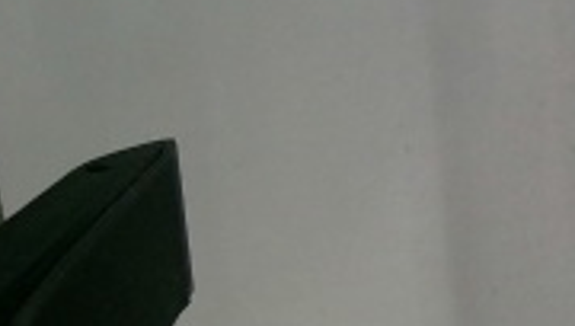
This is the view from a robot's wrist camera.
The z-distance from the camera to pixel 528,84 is 226 mm.
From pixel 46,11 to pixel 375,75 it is 113 mm.
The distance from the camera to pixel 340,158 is 242 mm.
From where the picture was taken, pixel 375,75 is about 235 mm away.
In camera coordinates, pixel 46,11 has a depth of 254 mm.
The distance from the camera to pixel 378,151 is 239 mm.
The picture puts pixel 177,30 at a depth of 246 mm.
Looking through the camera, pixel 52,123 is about 259 mm away.
